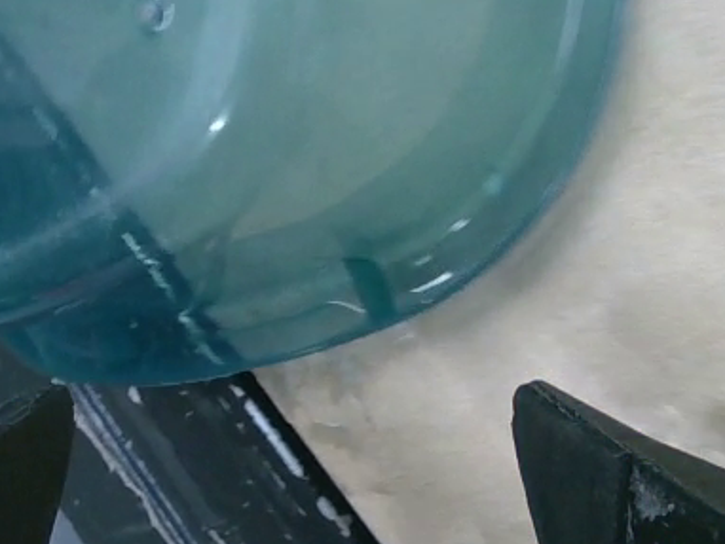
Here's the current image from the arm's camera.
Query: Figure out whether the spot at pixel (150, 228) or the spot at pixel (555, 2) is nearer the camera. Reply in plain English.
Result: I'd say the spot at pixel (555, 2).
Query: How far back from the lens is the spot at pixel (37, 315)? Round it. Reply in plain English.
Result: Somewhere near 0.26 m.
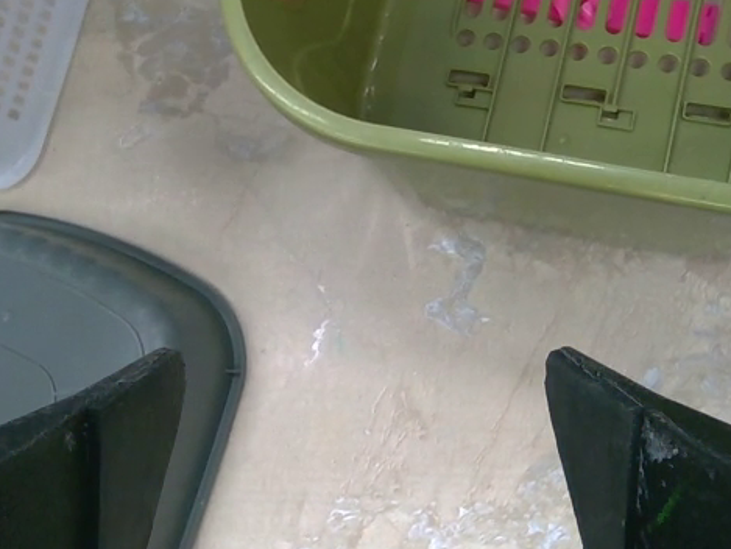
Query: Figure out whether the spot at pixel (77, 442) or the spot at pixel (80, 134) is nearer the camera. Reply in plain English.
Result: I'd say the spot at pixel (77, 442).
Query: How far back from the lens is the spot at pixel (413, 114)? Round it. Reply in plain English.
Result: Somewhere near 0.36 m.
